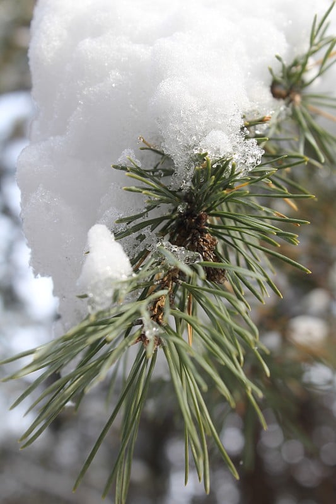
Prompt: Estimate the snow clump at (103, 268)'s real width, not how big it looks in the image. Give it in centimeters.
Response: 1.4 cm

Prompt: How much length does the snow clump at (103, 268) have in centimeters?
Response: 2.4 cm

